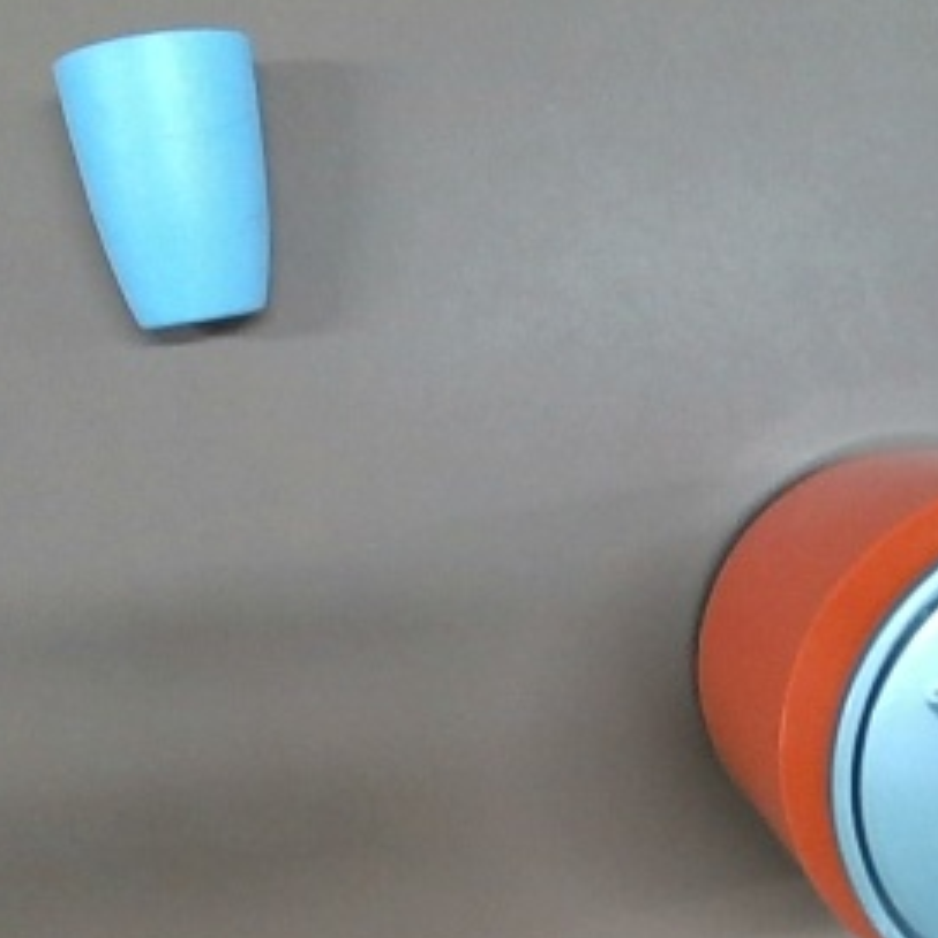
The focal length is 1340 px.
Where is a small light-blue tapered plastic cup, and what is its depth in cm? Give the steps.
Position in the image: (160, 105)
Endpoints: (150, 36), (191, 324)
Size in the image = √((191 − 150)² + (324 − 36)²) = 291 px
Actual size ≈ 10.9 cm
Distance from the camera = focal length × actual size ÷ size in the image = 1340 × 10.9 ÷ 291 = 50.2 cm
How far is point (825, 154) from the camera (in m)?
0.565
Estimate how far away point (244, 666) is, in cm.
60.5
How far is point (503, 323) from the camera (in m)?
0.580
